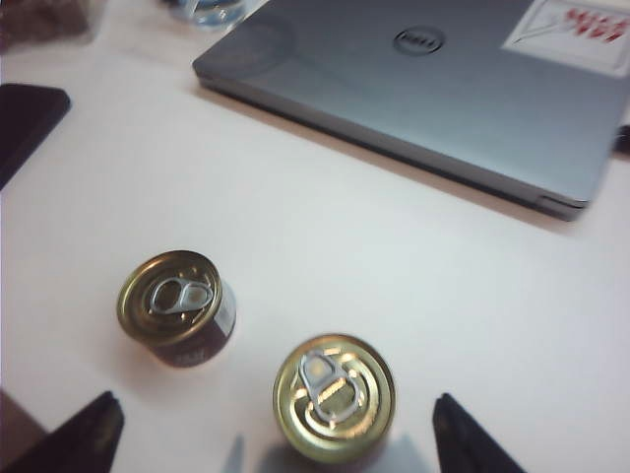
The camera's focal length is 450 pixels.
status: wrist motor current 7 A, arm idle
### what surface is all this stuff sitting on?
It's all on a plain white tabletop.

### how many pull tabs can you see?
Two pull tabs

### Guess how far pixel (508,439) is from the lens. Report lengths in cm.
20.5 centimeters.

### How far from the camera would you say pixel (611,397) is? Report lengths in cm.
21.0 centimeters.

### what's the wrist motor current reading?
The wrist motor current is 7 A.

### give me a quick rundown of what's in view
Two small gold-topped cans with ring pulls sit in the near part of the view, with a closed grey Dell laptop behind them. A dark flat object is at the left edge, and something clear is partly visible at the top. Dark gripper parts show blurry along the bottom edge.

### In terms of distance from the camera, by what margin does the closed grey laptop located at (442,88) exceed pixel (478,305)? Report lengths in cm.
8.1 centimeters.

